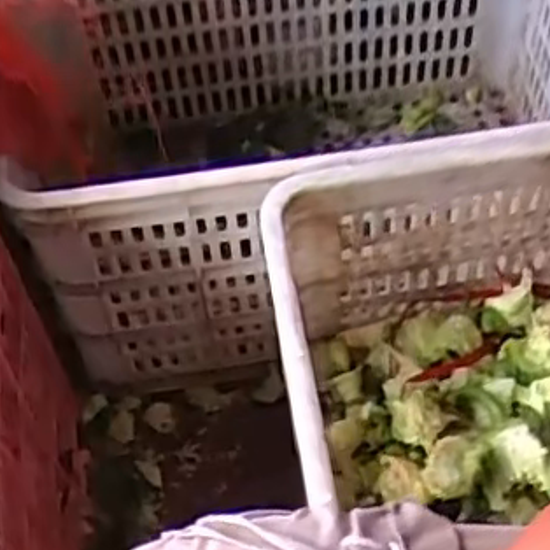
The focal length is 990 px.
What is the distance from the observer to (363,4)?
42.24 inches

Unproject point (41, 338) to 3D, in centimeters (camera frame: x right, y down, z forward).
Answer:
(-18.9, 5.2, 80.8)

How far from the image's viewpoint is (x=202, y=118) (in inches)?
48.81

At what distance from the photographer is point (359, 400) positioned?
2.687 feet

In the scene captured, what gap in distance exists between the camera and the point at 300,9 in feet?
3.559

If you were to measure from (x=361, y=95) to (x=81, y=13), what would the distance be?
1.244 feet

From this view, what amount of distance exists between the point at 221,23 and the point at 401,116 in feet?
0.722

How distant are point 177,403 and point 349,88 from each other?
0.434m

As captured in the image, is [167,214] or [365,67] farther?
[365,67]

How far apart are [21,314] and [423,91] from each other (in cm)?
59.4

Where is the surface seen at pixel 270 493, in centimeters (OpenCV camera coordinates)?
(-0.4, 20.1, 90.2)

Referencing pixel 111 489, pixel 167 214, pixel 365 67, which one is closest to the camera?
pixel 167 214

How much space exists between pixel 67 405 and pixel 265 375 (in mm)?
190

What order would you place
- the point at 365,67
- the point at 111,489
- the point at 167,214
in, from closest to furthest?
the point at 167,214
the point at 111,489
the point at 365,67

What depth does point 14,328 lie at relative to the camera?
0.743 meters

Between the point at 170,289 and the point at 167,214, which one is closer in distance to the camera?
the point at 167,214

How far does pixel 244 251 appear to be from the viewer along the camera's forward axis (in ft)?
2.685

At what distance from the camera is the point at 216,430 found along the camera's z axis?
0.933 m

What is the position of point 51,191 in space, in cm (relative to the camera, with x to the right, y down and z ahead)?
(-16.0, -5.8, 73.3)

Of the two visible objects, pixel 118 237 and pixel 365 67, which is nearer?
pixel 118 237

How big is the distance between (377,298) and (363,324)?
0.026 m

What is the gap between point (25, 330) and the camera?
2.519ft

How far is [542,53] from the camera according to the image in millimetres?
1042
